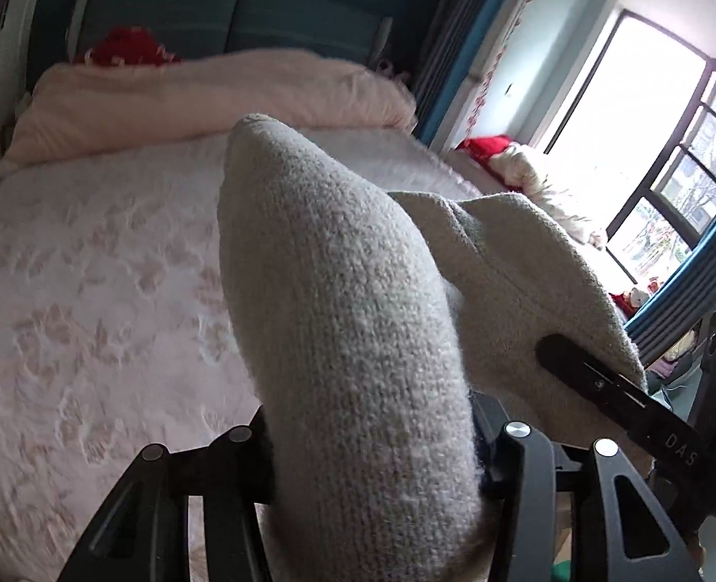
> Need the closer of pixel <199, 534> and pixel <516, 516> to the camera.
pixel <516, 516>
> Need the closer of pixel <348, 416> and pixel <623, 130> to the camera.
pixel <348, 416>
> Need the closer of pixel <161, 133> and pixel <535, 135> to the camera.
pixel <161, 133>
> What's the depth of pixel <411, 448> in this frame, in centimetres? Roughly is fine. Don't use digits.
six centimetres
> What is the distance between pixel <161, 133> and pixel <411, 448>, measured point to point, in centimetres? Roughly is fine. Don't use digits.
one hundred centimetres
